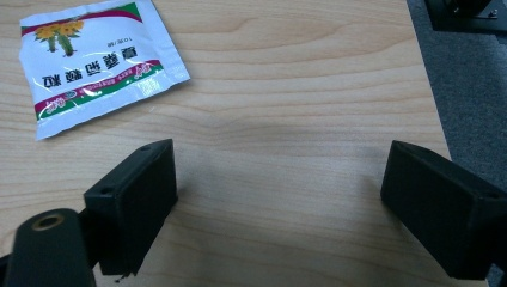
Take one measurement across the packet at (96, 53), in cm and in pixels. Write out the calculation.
Physical span ~ 6.9 cm
Opposite edges: (28, 81), (164, 26)
Span in pixels = sqrt((164 - 28)**2 + (81 - 26)**2) = 147 px
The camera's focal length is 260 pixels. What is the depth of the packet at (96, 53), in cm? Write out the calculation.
Depth = focal length * physical span / span in pixels = 260 * 6.9 / 147 = 12.2 cm
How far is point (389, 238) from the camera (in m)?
0.095
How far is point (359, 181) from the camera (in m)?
0.106
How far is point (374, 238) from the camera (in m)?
0.095
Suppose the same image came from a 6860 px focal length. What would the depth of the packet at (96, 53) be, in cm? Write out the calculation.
Depth = focal length * physical span / span in pixels = 6860 * 6.9 / 147 = 322.0 cm
